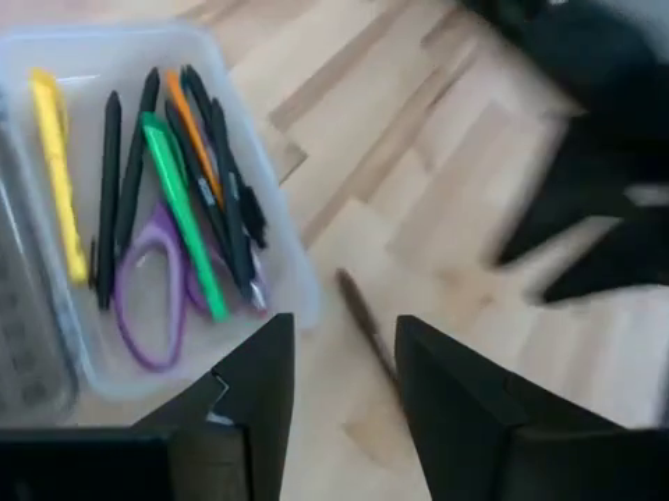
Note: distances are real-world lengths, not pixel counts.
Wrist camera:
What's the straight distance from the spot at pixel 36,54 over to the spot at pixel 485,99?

Approx. 0.369 meters

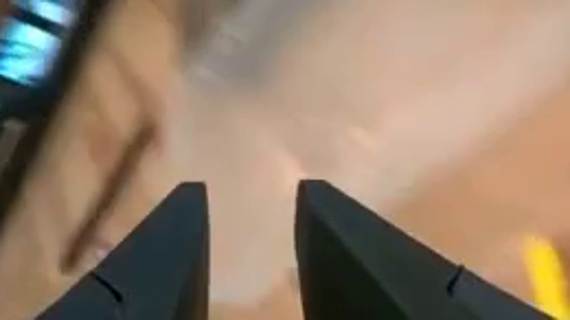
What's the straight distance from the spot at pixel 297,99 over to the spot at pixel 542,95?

Approx. 0.131 meters

